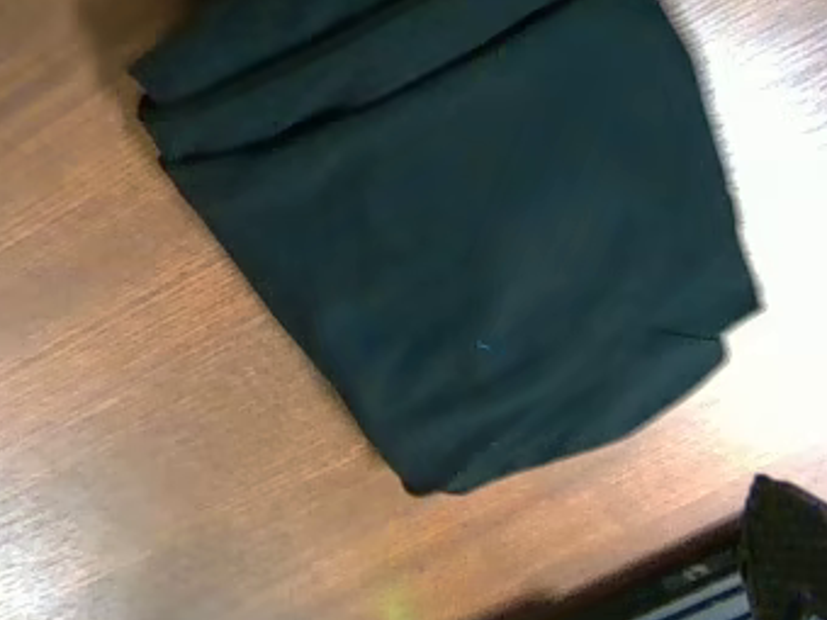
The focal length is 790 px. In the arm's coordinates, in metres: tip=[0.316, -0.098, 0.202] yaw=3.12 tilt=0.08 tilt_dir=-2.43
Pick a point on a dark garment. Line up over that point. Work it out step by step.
Dark garment: at (422, 113)
Going straight down, the gripper lands at: (274, 152)
Gap right in the image ≈ 0.050 m
Gap up in the image ≈ 0.012 m
Image right, in the arm's axes = (cos(yaw), sin(yaw)) = (cos(3.12), sin(3.12)) = (-1.000, 0.022)
Image up, in the arm's axes = (-sin(yaw), cos(yaw)) = (-0.022, -1.000)
Move = gap right × image right + gap up × image up = 0.050 × (-1.000, 0.022) + 0.012 × (-0.022, -1.000) = (-0.050, -0.011) m
Goal = tip + move = (0.316, -0.098) + (-0.050, -0.011) = (0.266, -0.109) m
Distance to move = √((-0.050)² + (-0.011)²) = 0.051 m
Already lined up (within 0.02 m)? 0.051 ≥ 0.02, so no
